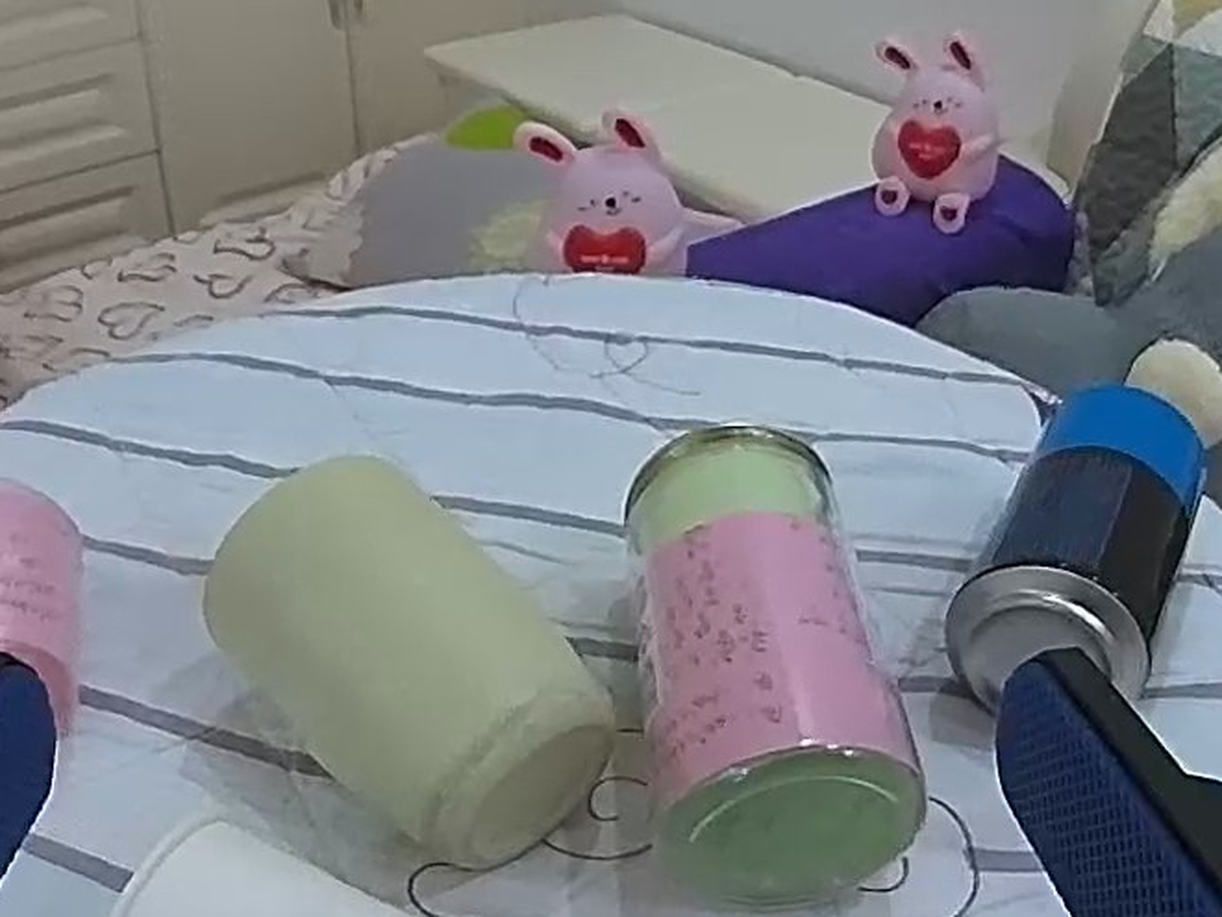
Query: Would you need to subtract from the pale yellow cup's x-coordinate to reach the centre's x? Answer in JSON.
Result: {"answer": "no"}
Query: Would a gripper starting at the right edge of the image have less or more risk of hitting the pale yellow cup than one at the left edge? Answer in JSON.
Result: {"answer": "less"}
